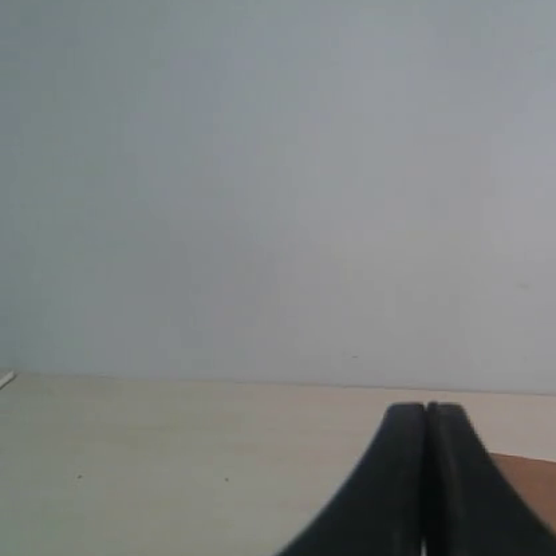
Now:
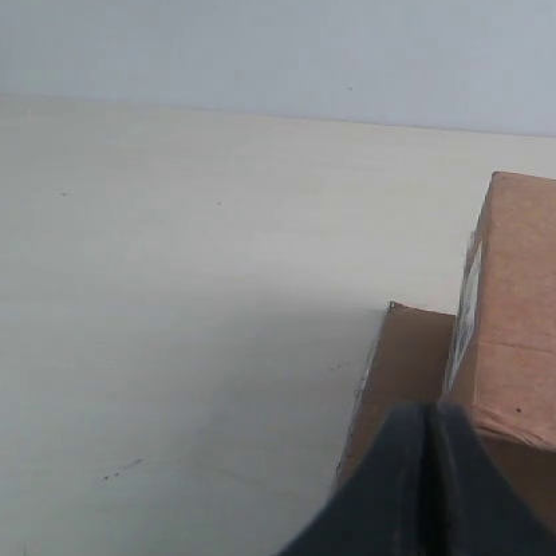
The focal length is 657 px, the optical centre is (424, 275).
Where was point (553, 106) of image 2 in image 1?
[542, 368]
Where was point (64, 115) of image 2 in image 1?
[87, 394]
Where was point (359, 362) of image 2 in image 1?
out of view
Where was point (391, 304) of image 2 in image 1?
out of view
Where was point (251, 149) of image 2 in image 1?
[259, 420]
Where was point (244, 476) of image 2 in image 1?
out of view
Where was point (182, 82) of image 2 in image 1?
[200, 358]
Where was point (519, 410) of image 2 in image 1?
out of view
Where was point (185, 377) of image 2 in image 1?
out of view
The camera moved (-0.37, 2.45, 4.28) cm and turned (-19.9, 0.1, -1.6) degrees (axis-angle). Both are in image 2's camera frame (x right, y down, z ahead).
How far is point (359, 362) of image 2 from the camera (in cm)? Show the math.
Match in image 1: out of view, so can't triangulate
Estimated depth ≈ 38.2 cm
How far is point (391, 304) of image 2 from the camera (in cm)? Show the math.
Match in image 1: out of view, so can't triangulate
Estimated depth ≈ 42.6 cm
